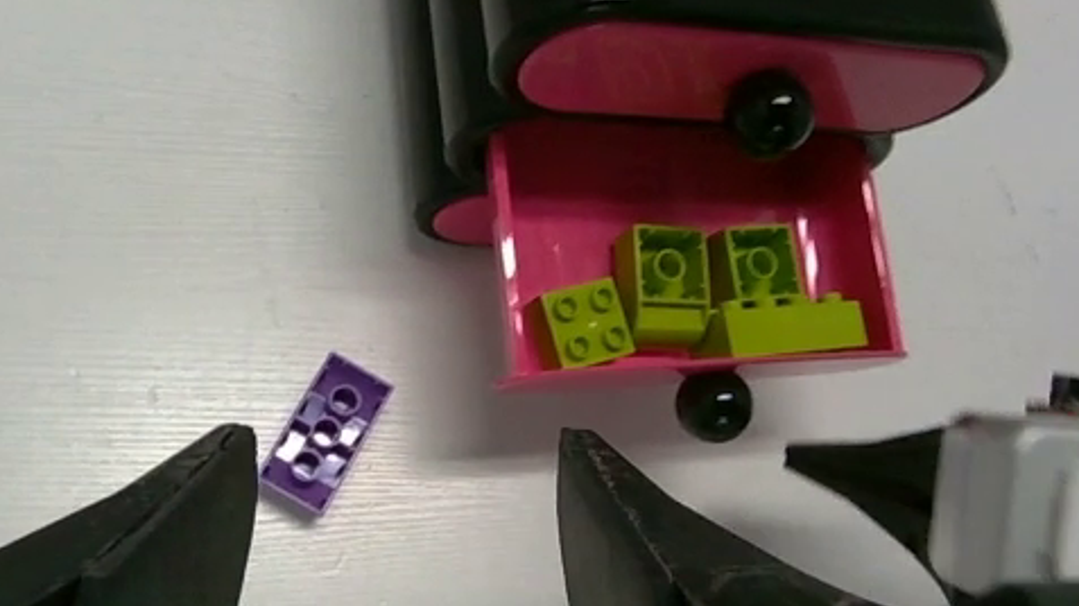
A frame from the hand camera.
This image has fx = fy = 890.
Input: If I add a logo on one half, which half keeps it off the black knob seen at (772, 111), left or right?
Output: Left.
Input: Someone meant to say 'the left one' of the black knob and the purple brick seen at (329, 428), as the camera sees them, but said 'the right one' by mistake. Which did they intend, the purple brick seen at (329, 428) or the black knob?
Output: The purple brick.
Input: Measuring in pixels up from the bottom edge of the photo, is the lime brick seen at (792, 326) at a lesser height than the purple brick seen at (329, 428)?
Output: No.
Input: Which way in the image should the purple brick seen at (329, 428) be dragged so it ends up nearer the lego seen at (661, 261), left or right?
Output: Right.
